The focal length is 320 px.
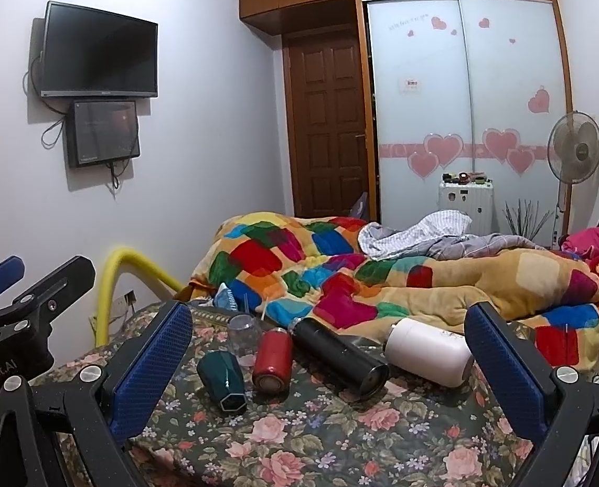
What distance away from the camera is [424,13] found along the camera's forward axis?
5.778 feet

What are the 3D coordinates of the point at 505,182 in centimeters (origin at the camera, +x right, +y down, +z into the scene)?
(144.5, -40.7, 192.4)

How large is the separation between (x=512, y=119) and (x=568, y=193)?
66.5 centimetres

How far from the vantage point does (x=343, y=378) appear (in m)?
0.466

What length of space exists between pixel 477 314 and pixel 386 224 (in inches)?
92.81

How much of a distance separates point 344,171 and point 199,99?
154.0 centimetres

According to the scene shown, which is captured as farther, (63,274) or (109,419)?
(63,274)

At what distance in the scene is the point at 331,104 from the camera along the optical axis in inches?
111.38

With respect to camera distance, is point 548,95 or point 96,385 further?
point 548,95

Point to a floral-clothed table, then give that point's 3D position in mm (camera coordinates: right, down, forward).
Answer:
[335, 454], at (42, 285, 367)

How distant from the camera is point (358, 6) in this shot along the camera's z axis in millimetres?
1880

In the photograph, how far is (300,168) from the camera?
3156 millimetres

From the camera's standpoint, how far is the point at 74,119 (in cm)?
106.4

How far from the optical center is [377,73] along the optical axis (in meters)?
2.055

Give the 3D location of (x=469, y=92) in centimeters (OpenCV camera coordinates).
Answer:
(116.6, -103.3, 184.2)

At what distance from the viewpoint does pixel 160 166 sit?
170.0 cm

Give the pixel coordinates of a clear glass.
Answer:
[245, 331]

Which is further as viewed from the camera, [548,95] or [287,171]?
[287,171]

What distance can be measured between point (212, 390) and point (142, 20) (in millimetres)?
1754
